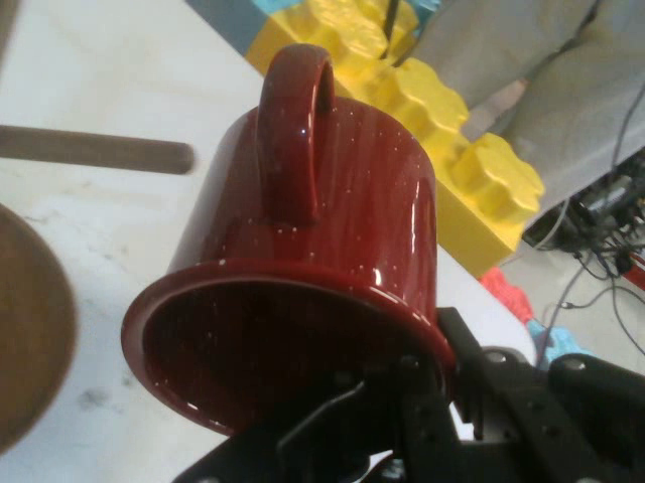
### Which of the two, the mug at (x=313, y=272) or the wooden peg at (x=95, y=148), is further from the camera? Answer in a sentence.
Comparing how far the mug at (x=313, y=272) and the wooden peg at (x=95, y=148) are from the camera, the farther is the wooden peg.

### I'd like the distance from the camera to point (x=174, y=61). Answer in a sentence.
The scene depth at point (x=174, y=61) is 470mm.

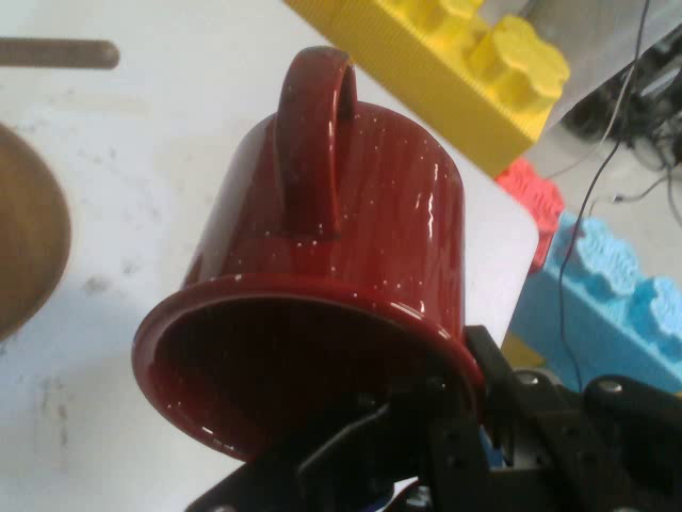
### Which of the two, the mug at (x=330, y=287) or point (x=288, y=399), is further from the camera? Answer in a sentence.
Comparing how far the mug at (x=330, y=287) and point (x=288, y=399) are from the camera, the farther is point (x=288, y=399).

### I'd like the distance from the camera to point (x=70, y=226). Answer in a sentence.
The scene depth at point (x=70, y=226) is 337mm.

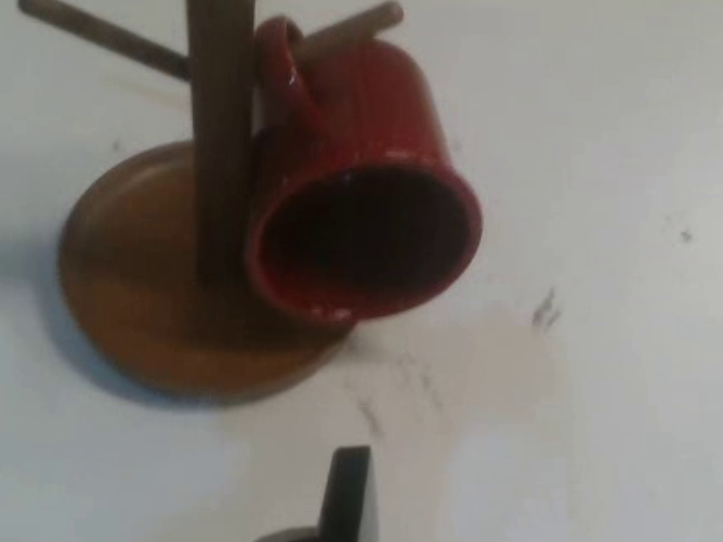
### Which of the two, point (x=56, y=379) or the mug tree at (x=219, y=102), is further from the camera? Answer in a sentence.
Comparing how far point (x=56, y=379) and the mug tree at (x=219, y=102) are from the camera, the farther is point (x=56, y=379).

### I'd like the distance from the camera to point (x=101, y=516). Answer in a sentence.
The scene depth at point (x=101, y=516) is 418mm.

